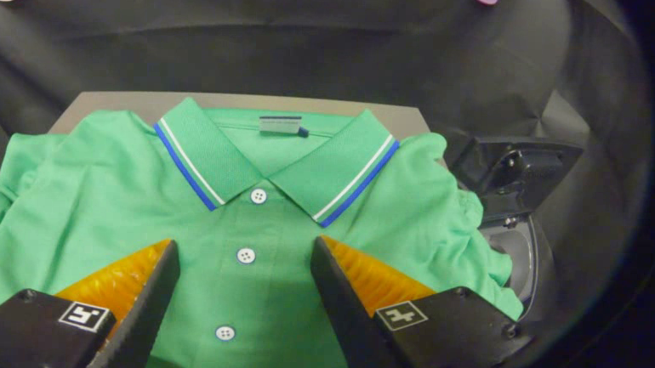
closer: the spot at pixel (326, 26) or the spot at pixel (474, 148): The spot at pixel (326, 26)
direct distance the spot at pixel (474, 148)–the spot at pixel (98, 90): 1064 mm
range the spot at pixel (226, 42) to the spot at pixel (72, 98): 449 mm
